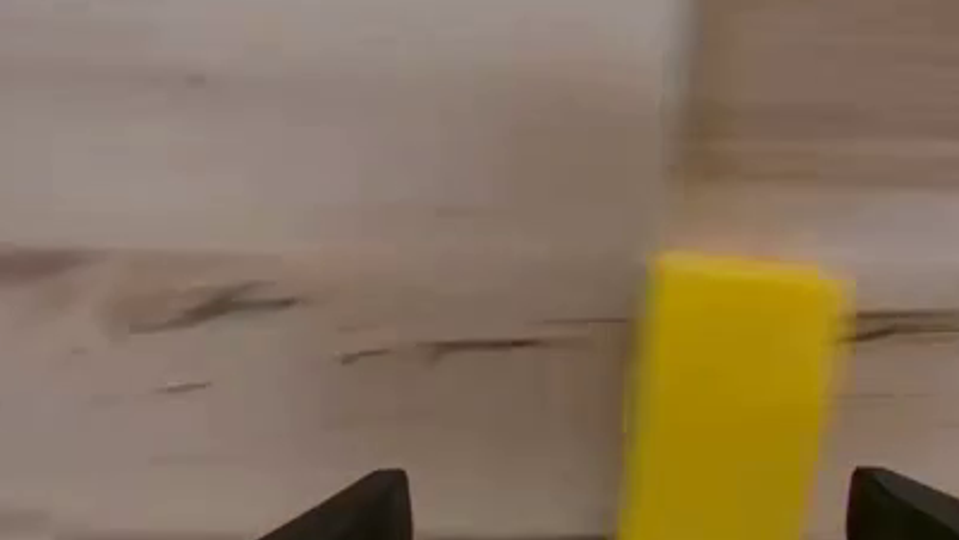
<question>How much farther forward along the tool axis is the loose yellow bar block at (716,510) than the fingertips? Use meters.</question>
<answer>Close to 0.006 meters.</answer>
